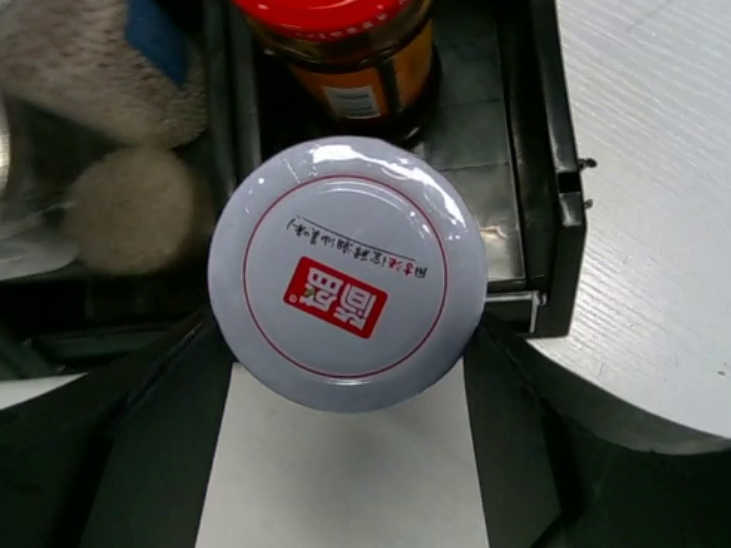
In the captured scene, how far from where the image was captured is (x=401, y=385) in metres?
0.124

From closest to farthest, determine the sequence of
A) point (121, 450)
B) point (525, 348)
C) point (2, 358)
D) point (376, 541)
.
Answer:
point (121, 450) → point (525, 348) → point (2, 358) → point (376, 541)

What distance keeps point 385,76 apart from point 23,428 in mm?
159

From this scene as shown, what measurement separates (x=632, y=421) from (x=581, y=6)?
0.258 m

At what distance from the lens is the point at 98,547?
77 mm

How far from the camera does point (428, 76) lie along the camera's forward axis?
23.8cm

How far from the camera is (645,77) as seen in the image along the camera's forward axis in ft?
0.887

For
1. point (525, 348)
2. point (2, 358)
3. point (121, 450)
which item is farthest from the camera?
point (2, 358)

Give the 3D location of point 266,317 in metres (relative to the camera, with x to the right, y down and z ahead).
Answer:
(-0.021, 0.009, 0.123)

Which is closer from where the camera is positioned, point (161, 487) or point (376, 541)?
point (161, 487)

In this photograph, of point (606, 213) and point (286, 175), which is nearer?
point (286, 175)

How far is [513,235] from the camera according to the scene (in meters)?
0.272

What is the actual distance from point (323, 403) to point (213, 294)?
0.033 meters

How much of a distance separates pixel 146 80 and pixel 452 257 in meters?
0.175

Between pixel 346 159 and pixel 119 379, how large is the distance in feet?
0.197

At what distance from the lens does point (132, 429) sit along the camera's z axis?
0.086 meters

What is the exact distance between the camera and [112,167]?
0.266 metres

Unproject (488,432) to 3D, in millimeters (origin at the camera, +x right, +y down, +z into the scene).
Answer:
(25, 32, 120)

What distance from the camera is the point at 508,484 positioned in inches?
4.02

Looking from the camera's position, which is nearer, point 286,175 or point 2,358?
point 286,175

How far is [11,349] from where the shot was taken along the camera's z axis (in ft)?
0.811

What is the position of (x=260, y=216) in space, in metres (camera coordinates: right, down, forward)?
(-0.022, -0.012, 0.121)

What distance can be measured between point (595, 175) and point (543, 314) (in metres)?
0.086
